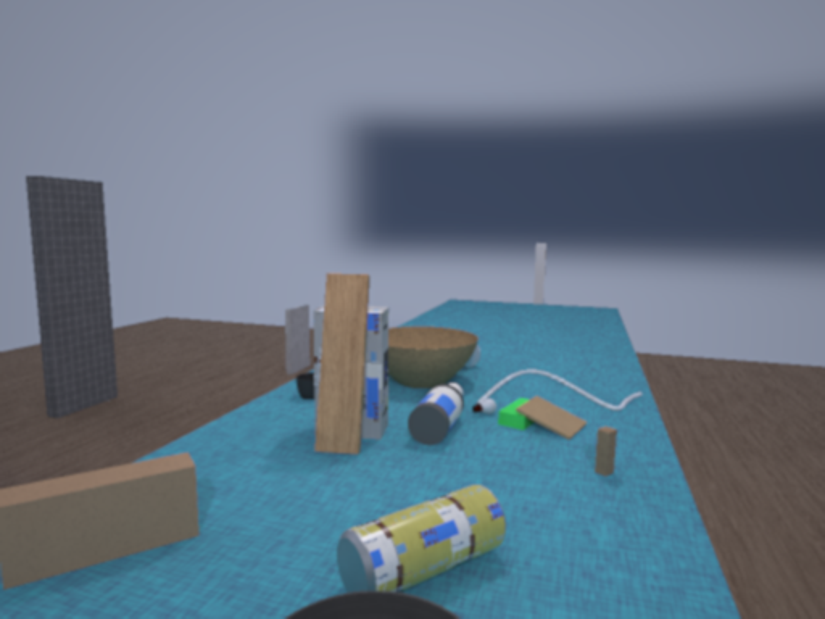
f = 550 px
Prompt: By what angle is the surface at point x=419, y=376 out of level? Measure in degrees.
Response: 49

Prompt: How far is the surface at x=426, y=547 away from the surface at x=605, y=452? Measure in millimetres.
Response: 286

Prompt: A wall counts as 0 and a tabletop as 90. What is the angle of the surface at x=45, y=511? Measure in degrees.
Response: 0

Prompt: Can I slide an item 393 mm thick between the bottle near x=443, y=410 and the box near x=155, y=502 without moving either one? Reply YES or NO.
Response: NO

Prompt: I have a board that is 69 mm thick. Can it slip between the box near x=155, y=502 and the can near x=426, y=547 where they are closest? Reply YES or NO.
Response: YES

